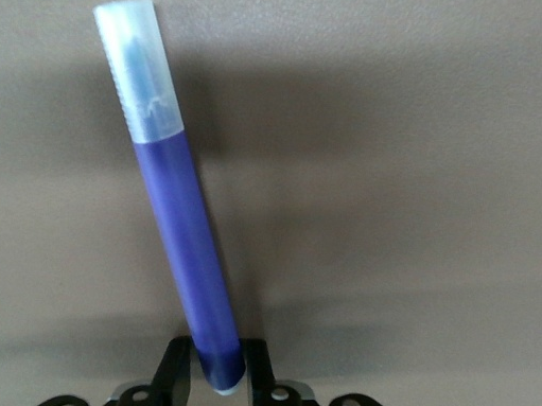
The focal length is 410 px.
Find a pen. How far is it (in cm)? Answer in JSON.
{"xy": [126, 22], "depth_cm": 10.3}
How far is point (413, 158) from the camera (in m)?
0.12
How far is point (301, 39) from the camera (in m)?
0.11
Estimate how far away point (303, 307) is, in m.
0.14
